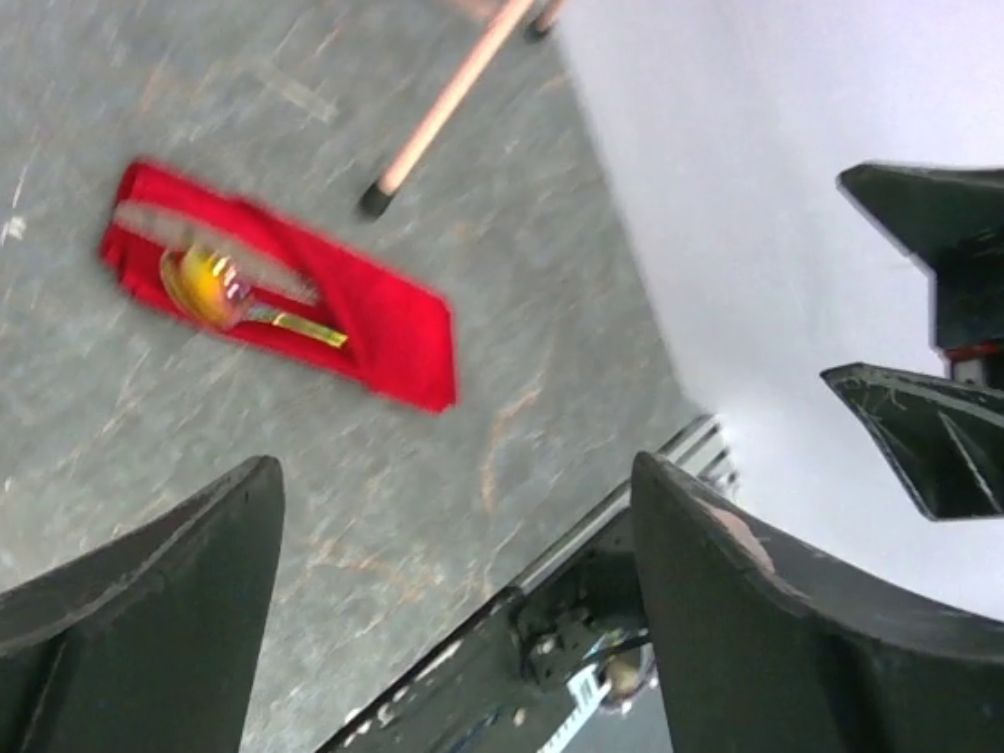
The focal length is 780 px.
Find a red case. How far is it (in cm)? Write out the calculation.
Pixel: (384, 308)
Edge pixels: (113, 220), (453, 359)
Apparent size = √((453 − 113)² + (359 − 220)²) = 367 px
Actual size ≈ 24.0 cm
Distance from the camera = focal length × actual size ÷ apparent size = 780 × 24.0 ÷ 367 = 51.0 cm
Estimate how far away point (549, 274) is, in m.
0.713
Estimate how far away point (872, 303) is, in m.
0.731
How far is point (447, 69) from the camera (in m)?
0.667
